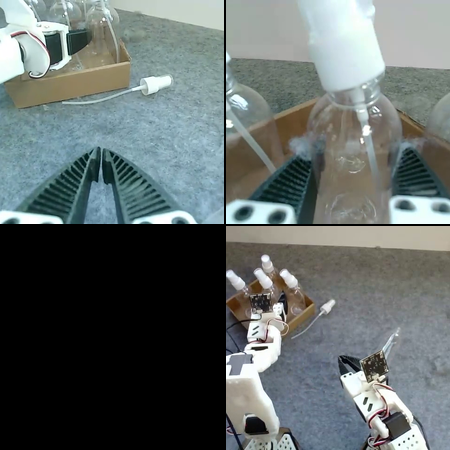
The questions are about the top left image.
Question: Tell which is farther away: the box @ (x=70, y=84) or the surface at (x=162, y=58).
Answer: The surface at (x=162, y=58)

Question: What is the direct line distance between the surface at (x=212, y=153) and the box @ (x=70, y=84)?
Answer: 18.0 cm

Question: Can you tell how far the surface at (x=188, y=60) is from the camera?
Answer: 33.1 cm

